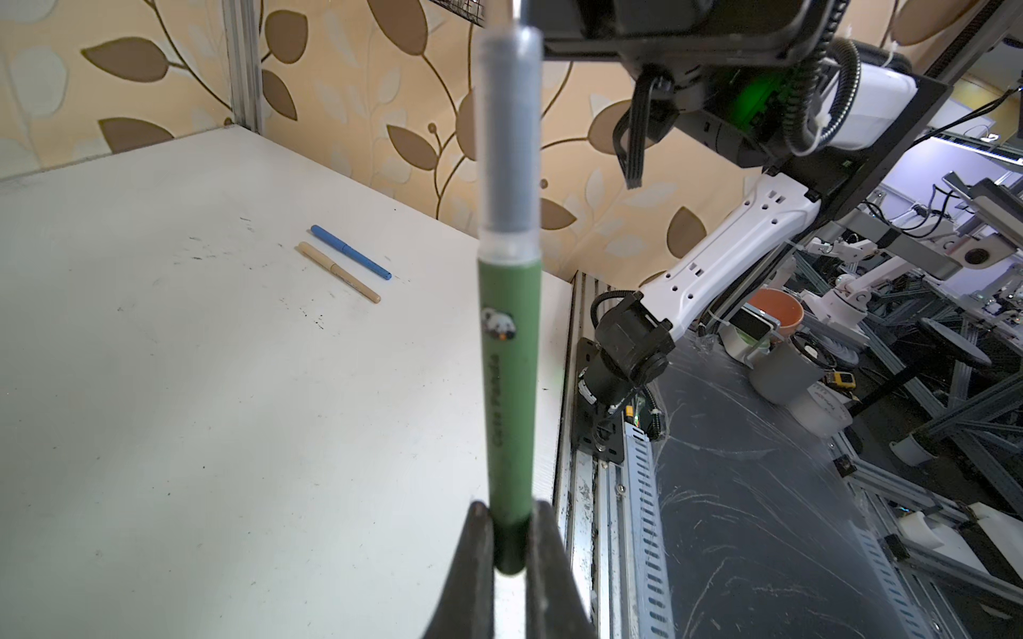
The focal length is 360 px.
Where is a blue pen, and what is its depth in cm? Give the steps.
Location: (321, 234)
Opposite edges: (311, 227), (390, 278)
Apparent size = sqrt((390 - 311)^2 + (278 - 227)^2) = 94 px
Actual size ≈ 14.0 cm
Distance from the camera = focal length * actual size / apparent size = 360 * 14.0 / 94 = 53.6 cm
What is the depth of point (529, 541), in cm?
7.9
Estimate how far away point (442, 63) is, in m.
0.61
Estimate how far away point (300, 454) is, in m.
0.32
